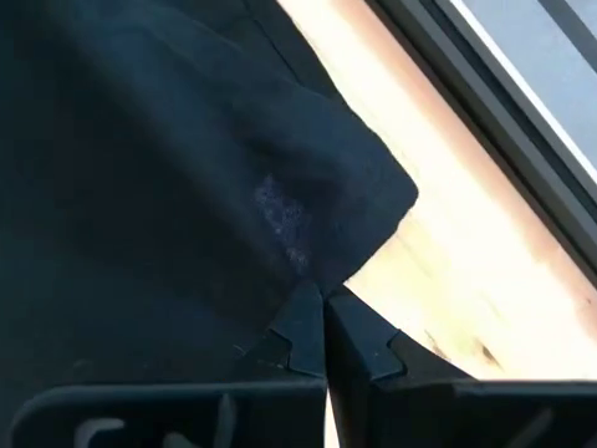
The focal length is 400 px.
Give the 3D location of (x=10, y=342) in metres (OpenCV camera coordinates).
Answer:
(-0.118, 0.049, 0.161)

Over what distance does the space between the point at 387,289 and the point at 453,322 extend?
38 millimetres

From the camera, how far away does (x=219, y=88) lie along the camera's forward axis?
178 millimetres

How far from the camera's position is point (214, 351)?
0.17 metres

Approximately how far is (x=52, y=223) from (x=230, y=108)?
0.09 metres

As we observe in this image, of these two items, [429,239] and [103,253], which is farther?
[429,239]

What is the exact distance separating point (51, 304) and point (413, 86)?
0.20 metres

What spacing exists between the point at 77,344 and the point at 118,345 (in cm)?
1.7

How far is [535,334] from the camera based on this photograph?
0.685 feet

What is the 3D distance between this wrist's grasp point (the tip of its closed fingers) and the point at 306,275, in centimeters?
6.9

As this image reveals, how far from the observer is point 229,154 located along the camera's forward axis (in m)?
0.18

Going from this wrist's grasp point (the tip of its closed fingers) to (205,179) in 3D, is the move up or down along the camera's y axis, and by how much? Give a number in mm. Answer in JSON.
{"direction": "up", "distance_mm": 39}

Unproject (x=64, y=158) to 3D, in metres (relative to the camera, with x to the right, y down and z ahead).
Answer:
(-0.100, -0.028, 0.170)

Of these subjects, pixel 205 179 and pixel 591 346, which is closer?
pixel 205 179

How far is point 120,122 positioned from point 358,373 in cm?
15.0

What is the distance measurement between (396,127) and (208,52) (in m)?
0.10

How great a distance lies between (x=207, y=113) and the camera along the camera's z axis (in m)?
0.18

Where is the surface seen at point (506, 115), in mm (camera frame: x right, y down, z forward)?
(106, -55, 209)

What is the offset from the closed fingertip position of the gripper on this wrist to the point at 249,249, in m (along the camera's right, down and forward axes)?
(-0.029, -0.009, 0.067)

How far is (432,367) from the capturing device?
6.3 centimetres

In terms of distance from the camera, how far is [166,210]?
174 mm

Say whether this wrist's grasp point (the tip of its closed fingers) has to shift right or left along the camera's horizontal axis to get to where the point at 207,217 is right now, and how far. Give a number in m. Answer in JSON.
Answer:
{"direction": "left", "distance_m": 0.047}

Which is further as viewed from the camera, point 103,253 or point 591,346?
point 591,346

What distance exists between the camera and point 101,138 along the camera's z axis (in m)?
0.17

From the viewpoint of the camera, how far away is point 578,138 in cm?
21.3
